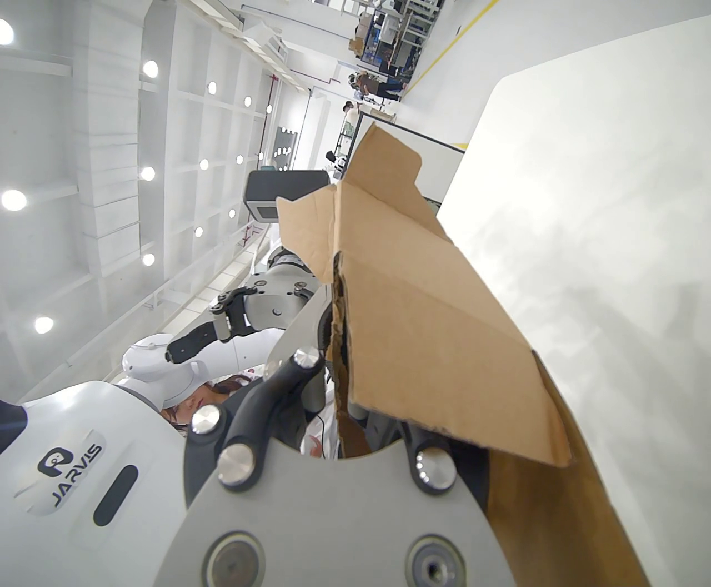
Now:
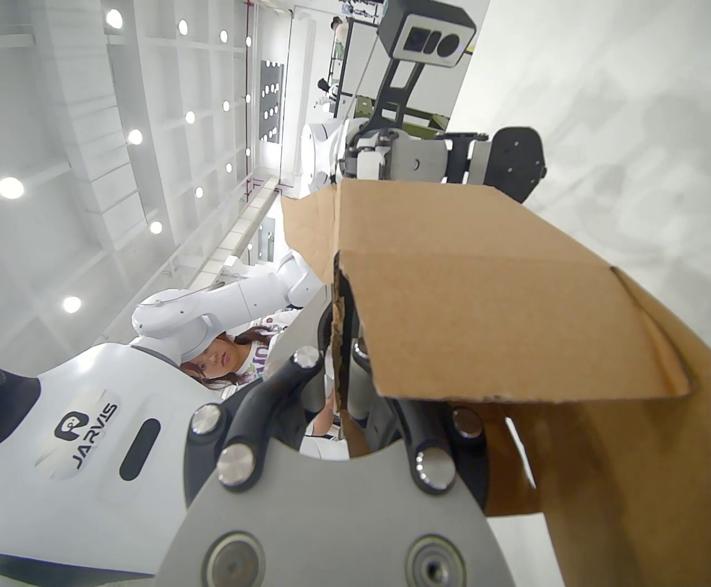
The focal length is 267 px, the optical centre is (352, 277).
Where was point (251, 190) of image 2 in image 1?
[249, 236]
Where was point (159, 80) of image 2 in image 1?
[181, 128]
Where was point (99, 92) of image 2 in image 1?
[123, 129]
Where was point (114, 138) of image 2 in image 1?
[127, 172]
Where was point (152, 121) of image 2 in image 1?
[167, 162]
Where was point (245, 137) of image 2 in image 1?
hidden
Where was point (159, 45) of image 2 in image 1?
[187, 98]
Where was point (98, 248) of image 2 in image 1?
[84, 271]
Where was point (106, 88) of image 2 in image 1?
[130, 126]
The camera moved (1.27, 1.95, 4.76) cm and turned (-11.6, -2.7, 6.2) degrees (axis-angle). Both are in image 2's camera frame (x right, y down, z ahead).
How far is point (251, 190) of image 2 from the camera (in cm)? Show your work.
Same point in image 1: (249, 236)
Lens distortion: small
Without the rotation = (249, 236) rotated by (11.6, 2.7, -6.2) degrees = (252, 191)
Parallax in x = 252 − 251 = 1 px, too small to triangulate
Depth by eye ≈ 648.4 cm
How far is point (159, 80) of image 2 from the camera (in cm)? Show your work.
Same point in image 1: (181, 128)
Lens distortion: too large to triangulate
Depth by eye ≈ 389.5 cm
